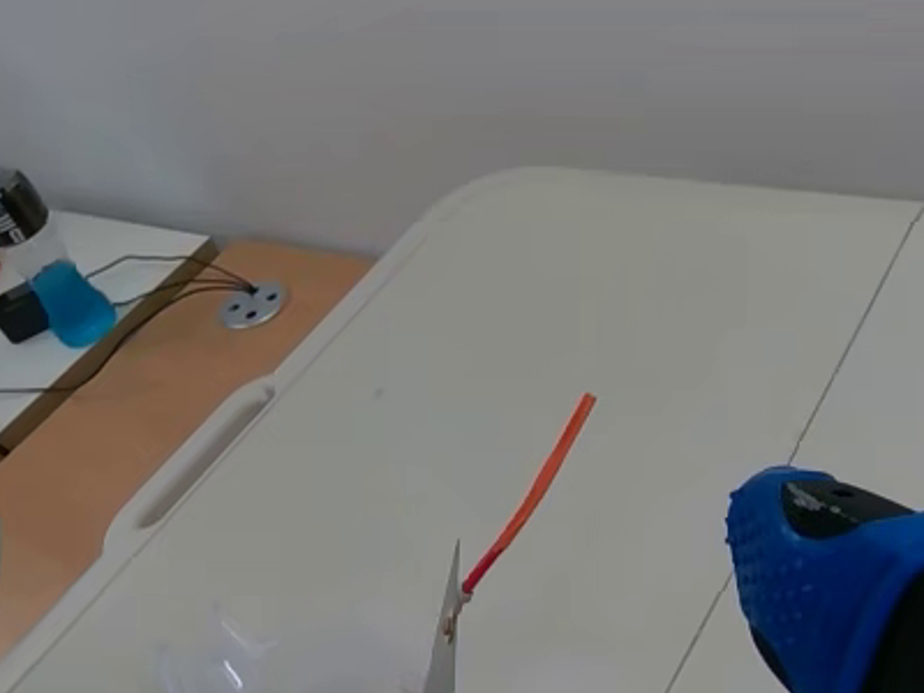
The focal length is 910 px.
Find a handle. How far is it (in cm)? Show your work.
Location: (250, 400)
Edges: (106, 550), (268, 382)
Size in pixels = sqrt((268 - 106)^2 + (550 - 382)^2) = 233 px
Actual size ≈ 12.6 cm
Distance = focal length * actual size / size in pixels = 910 * 12.6 / 233 = 49.2 cm
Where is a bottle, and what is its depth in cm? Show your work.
Location: (3, 204)
Edges: (5, 259), (57, 224)
Size in pixels = sqrt((57 - 5)^2 + (259 - 224)^2) = 63 px
Actual size ≈ 6.2 cm
Distance = focal length * actual size / size in pixels = 910 * 6.2 / 63 = 89.6 cm
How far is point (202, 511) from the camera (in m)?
0.441
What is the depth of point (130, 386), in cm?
90.5
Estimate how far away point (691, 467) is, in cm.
38.0
